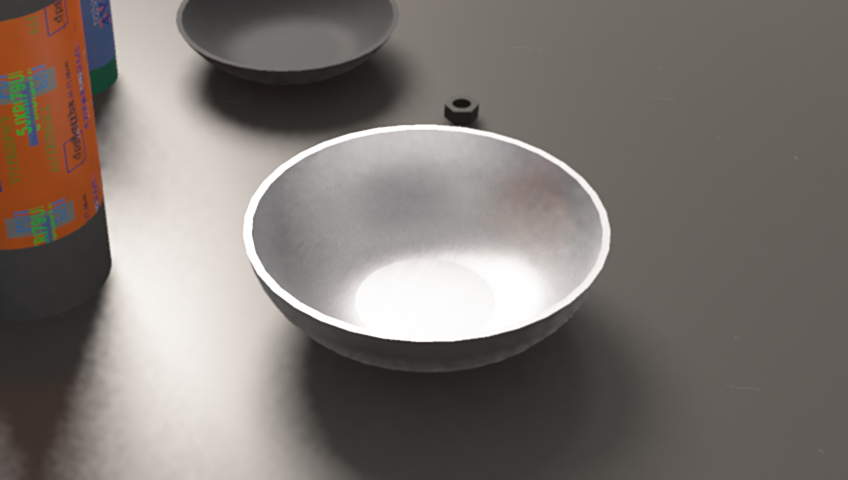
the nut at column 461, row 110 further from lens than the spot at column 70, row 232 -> Yep.
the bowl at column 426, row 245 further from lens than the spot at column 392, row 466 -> Yep.
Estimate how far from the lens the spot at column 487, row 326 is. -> Roughly 722 mm.
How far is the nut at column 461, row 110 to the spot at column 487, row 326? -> Roughly 174 mm.
